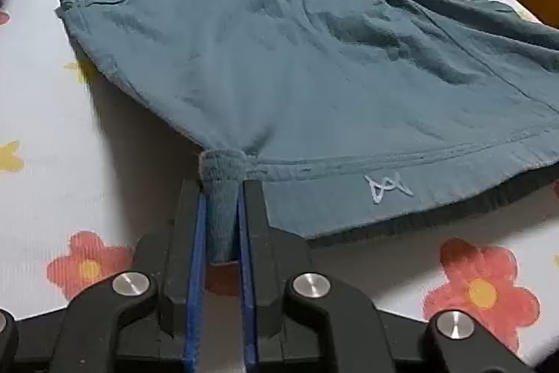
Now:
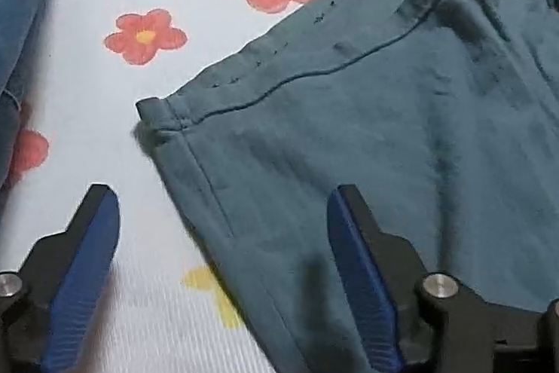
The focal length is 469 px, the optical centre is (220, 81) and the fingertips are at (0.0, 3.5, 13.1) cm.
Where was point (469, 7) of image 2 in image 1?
out of view
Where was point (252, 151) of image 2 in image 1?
[111, 18]
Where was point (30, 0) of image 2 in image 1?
out of view
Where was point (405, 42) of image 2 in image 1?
out of view
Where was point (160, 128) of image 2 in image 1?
[67, 3]
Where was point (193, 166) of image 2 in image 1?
[80, 17]
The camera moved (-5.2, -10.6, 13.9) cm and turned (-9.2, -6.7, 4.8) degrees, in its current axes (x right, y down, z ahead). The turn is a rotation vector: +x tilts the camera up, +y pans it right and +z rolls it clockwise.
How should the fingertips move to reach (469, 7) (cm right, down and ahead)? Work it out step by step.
Match in image 1: out of view, so can't triangulate
Depth ≈ 19.4 cm
Right of the camera ≈ 11.6 cm
Down from the camera ≈ -3.5 cm
From the fingertips = (right, down, depth) - fingertips = (11.6, -3.5, 19.4) - (0.0, 3.5, 13.1) = (11.6, -7.0, 6.3) cm
Between the fingers? no
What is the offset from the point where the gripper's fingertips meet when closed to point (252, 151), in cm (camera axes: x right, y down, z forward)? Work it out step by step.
Match in image 1: (111, 18)
Lens distortion: small
With the camera's turn undone = (111, 18) rotated by (9.2, 6.7, -4.8) degrees = (157, -52)
Shift in y = -52 - 151 = -203 px
Pixels from centre = -52 - 81 = -133 px
Depth = (focal length * move down - pixels from centre * move ahead) / shift = (469 * (-10.6) - (-133) * 13.9) / (-203) = (-4971.4 - (-1848.7)) / (-203) = -3122.7 / (-203) = 15.4 cm
Right of the camera = (x - centre x) * depth / focal length = (252 - 220) * 15.4 / 469 = 1.1 cm
Down from the camera = (y - centre y) * depth / focal length = (151 - 81) * 15.4 / 469 = 2.3 cm
From the fingertips = (right, down, depth) - fingertips = (1.1, 2.3, 15.4) - (0.0, 3.5, 13.1) = (1.1, -1.2, 2.3) cm
Between the fingers? no
